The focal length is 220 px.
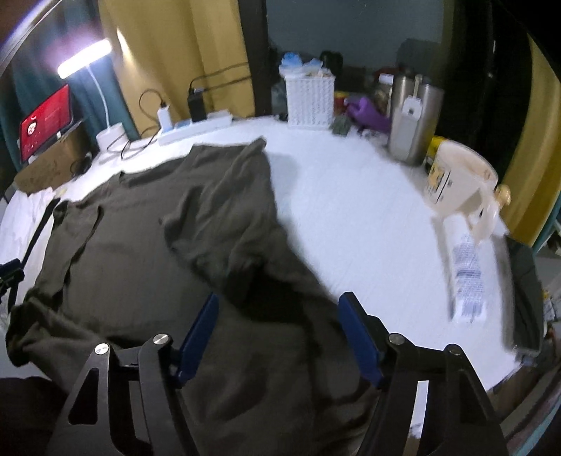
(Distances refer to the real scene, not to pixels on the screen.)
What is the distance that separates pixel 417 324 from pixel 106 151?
29.04 inches

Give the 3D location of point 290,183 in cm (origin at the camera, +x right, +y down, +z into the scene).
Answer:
(1.7, -7.5, 28.2)

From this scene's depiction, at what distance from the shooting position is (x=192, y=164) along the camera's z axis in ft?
1.063

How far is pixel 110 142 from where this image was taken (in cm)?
41.8

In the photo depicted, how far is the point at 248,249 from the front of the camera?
191 millimetres

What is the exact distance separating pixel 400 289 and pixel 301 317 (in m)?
0.097

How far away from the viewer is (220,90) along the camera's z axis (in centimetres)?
41.4

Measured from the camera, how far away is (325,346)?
138mm

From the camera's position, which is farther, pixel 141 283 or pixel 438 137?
pixel 438 137

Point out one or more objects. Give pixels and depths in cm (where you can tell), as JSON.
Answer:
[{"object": "white basket", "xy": [309, 102], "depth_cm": 36.0}, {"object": "steel flask", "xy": [410, 126], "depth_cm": 23.7}, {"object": "cream mug", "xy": [459, 179]}]

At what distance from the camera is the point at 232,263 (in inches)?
6.49

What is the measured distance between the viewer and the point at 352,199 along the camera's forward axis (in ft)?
0.831

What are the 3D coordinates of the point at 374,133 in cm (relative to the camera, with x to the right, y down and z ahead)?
(18.8, -20.7, 35.6)

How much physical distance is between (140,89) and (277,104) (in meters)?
0.352

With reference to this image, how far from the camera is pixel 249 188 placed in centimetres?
25.6

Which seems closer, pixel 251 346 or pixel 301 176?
pixel 251 346

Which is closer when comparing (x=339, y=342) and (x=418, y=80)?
(x=339, y=342)

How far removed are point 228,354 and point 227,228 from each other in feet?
0.430
